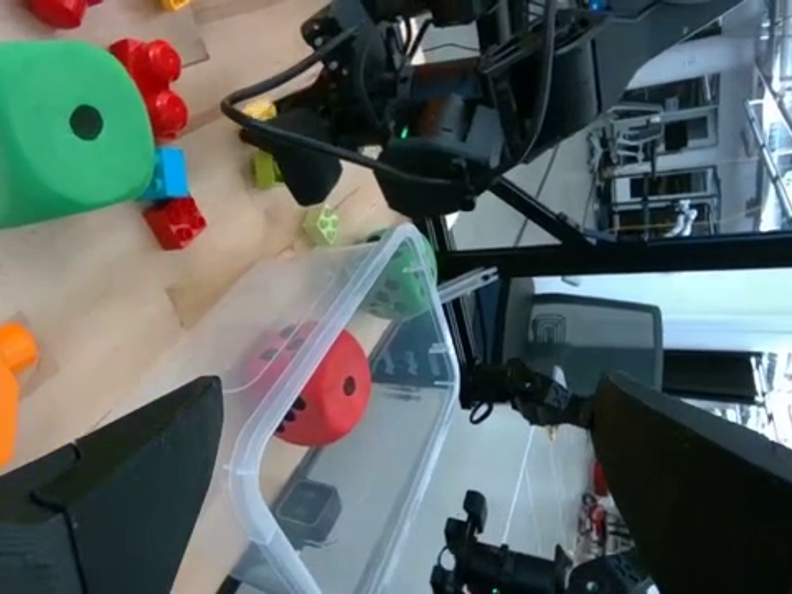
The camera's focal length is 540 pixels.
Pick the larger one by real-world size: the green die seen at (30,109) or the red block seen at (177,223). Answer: the green die
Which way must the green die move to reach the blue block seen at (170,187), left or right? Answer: right
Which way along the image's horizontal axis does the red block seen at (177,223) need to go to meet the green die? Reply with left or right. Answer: left
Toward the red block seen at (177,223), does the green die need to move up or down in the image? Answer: down
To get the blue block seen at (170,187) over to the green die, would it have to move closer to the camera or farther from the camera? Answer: closer
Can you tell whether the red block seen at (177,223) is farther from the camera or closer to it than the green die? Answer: farther
